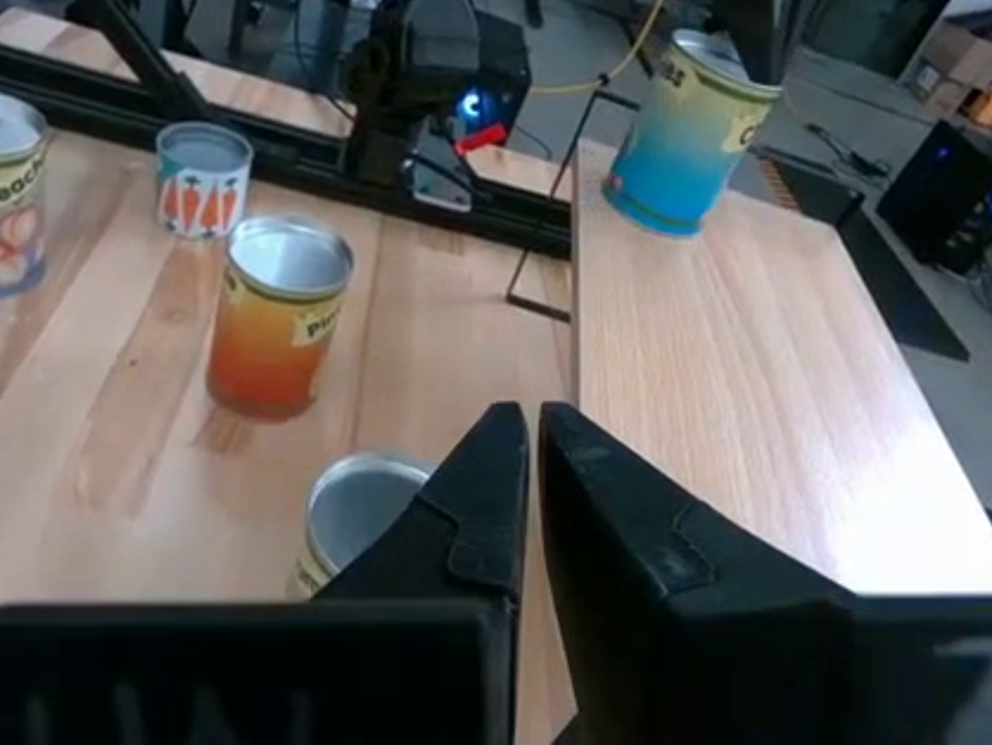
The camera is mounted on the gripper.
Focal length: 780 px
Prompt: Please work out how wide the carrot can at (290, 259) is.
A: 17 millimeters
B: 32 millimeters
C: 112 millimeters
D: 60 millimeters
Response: D

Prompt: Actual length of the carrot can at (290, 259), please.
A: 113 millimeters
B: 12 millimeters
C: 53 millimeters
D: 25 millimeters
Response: A

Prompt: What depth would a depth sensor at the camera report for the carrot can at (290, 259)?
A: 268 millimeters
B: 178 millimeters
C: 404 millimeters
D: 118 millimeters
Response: C

